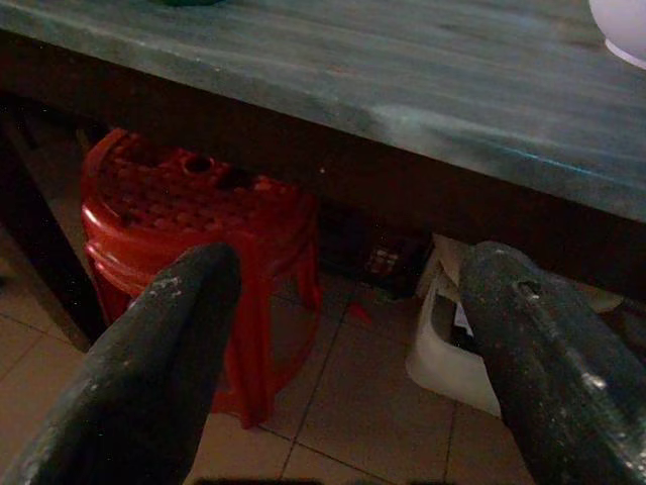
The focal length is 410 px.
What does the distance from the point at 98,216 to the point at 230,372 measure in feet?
0.954

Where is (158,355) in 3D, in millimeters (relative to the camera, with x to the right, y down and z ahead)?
(-25, 17, 61)

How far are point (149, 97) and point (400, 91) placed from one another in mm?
146

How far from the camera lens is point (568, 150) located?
185mm

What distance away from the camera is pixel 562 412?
61mm

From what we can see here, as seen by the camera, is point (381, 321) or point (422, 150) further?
point (381, 321)

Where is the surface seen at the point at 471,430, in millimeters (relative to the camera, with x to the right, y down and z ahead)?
(279, 364, 788)

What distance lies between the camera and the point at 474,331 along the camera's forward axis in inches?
3.58

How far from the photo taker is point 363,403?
79.9cm

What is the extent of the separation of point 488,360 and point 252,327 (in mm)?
482

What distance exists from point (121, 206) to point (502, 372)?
46.9 cm

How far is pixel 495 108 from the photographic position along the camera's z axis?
202 mm

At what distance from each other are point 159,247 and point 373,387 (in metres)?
0.549

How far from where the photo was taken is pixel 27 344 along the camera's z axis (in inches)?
31.65

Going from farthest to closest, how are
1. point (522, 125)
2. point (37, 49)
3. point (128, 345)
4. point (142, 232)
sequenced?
point (142, 232)
point (37, 49)
point (522, 125)
point (128, 345)

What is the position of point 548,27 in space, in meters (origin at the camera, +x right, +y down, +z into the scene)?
(0.159, -0.154, 0.293)

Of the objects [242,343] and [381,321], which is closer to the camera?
[242,343]

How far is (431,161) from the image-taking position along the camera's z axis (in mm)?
199

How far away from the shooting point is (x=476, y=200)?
20.9cm

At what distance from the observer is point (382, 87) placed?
0.203m

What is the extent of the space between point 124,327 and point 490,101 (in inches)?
7.88

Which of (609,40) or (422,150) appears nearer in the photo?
(422,150)

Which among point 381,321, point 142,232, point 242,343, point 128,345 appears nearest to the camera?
point 128,345
